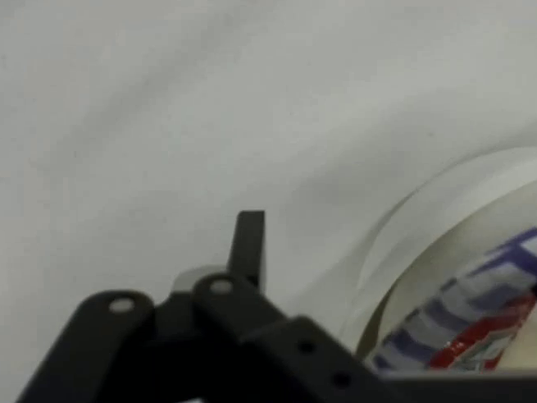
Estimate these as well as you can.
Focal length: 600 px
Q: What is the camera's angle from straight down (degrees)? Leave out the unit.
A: 31
